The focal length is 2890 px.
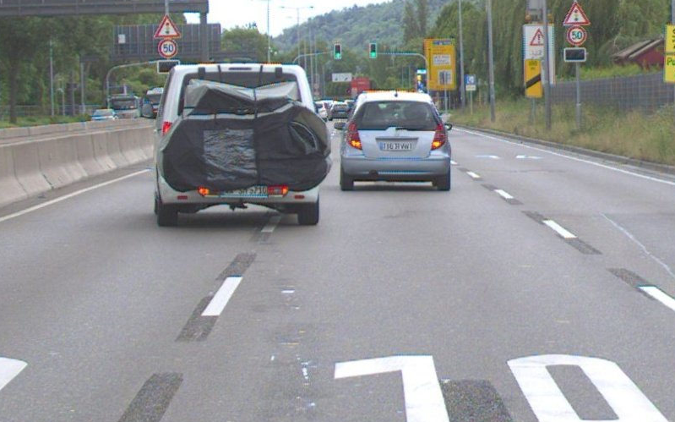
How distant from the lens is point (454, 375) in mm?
15650

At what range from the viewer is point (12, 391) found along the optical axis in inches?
587

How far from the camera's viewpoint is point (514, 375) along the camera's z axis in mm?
15651

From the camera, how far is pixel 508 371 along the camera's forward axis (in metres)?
15.9

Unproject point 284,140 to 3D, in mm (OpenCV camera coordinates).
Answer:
(-567, -745, 30995)

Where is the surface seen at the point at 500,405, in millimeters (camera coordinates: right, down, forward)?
(796, 943, 14129)

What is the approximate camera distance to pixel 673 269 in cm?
2497

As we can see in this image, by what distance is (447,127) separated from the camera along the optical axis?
4507cm

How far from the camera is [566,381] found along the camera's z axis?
15332 millimetres

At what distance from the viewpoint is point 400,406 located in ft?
46.5

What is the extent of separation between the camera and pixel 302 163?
3109 cm
